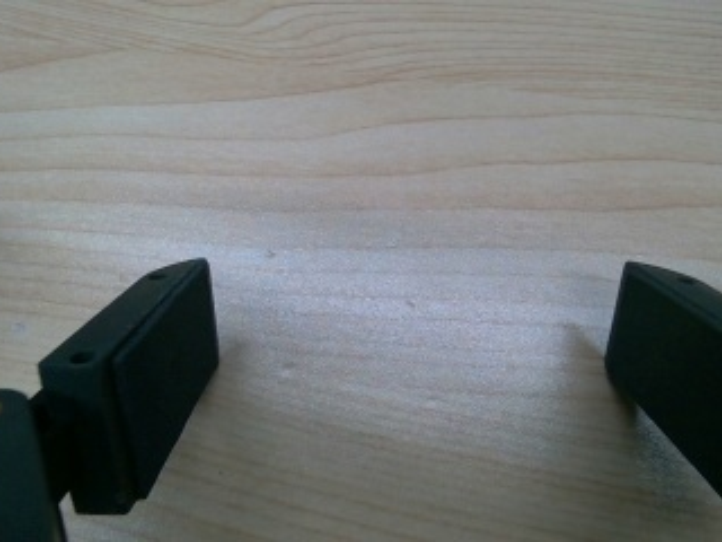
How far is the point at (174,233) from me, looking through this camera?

About 116 millimeters from the camera.

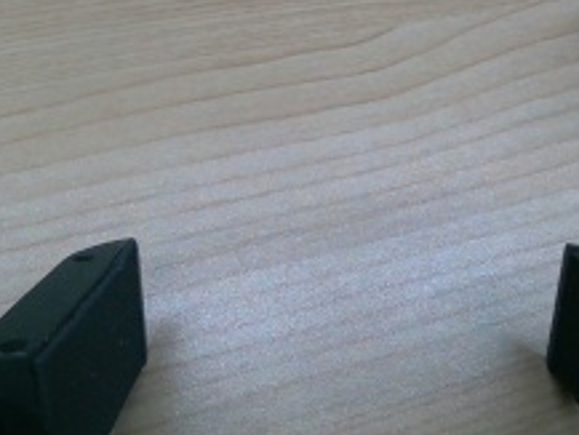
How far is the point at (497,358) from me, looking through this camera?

About 107 millimeters from the camera.

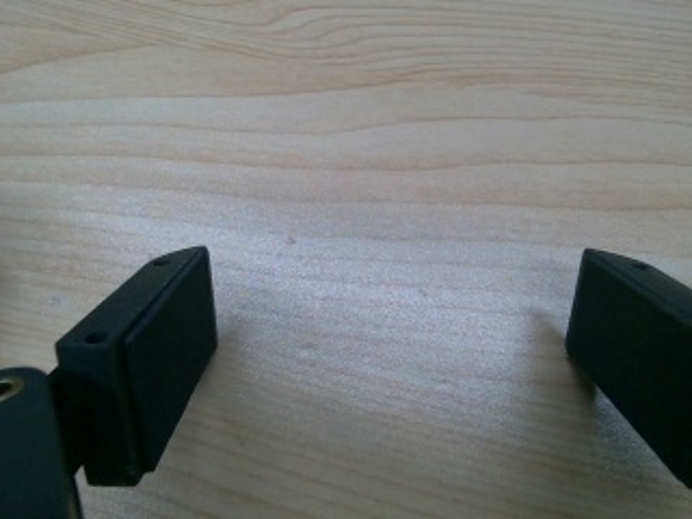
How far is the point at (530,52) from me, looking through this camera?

About 146 millimeters from the camera.

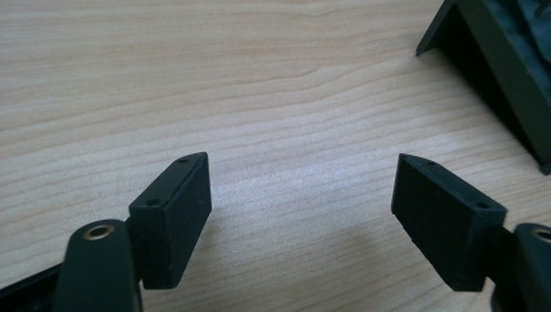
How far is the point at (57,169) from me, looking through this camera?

About 117 millimeters from the camera.

